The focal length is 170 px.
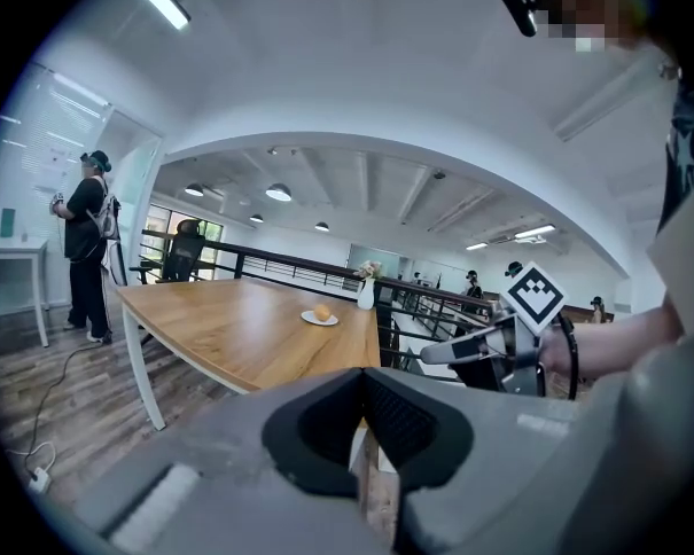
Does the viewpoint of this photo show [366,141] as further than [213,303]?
Yes

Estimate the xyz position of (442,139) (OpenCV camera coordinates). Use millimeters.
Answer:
(831, -1239, 1171)

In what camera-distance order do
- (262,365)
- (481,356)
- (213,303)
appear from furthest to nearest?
(213,303) > (262,365) > (481,356)

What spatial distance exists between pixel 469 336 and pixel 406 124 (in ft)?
6.003

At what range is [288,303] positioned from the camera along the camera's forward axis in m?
0.859

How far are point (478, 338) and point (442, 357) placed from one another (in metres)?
0.047

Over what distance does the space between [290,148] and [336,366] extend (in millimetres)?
4179

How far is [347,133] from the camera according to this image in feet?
4.169

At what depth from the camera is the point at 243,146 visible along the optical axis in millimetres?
1585

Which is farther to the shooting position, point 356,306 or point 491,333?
point 356,306

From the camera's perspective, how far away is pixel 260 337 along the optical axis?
455mm

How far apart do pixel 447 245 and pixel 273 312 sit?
602.6 cm

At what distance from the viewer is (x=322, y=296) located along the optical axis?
1233 mm

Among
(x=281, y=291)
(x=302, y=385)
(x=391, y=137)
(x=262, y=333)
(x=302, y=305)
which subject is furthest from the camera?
(x=391, y=137)

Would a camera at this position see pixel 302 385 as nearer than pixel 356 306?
Yes

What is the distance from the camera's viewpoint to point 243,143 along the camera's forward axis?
1.542 meters

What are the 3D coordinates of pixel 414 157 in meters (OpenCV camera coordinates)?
(0.615, -1.115, 1.347)

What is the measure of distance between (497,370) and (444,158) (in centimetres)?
171.7

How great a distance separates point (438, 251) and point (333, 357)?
5856mm

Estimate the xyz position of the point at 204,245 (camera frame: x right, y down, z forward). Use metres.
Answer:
(-1.339, -0.296, 1.371)

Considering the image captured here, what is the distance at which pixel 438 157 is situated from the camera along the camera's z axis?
123.8 centimetres

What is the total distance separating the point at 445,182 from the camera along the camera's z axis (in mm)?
3259

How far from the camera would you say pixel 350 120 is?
1.269m
